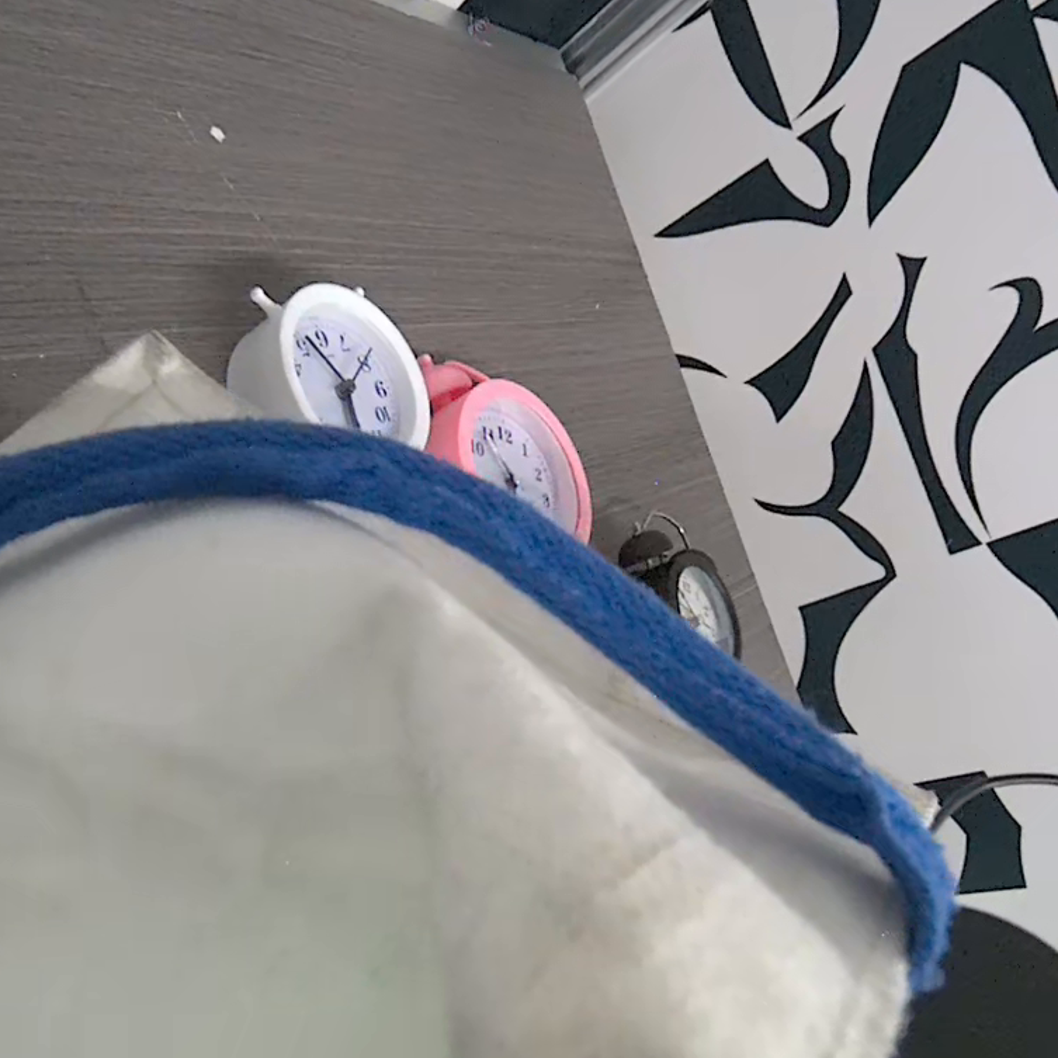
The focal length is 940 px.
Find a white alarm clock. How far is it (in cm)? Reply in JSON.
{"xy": [323, 363], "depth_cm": 42.8}
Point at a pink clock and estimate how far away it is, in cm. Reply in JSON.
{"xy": [502, 433], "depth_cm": 50.6}
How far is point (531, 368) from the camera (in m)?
0.62
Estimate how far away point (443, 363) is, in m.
0.56
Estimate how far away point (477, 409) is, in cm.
49.4
